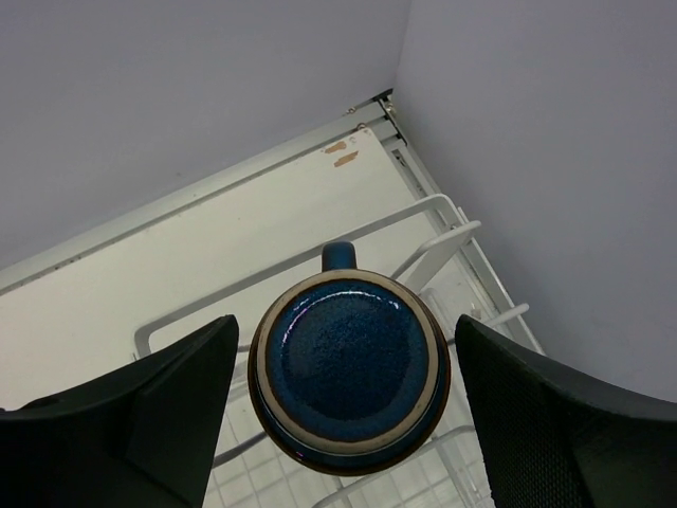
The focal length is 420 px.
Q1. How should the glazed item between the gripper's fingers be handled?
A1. Gently, with a steady grip, since it could chip.

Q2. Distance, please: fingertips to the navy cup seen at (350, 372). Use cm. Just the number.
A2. 3.8

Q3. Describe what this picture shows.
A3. Two black gripper fingers are on either side of an upside-down blue glazed mug above a white wire rack, with pale walls behind.

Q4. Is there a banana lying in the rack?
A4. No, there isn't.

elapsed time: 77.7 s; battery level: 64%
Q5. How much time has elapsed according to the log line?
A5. 77.7 s

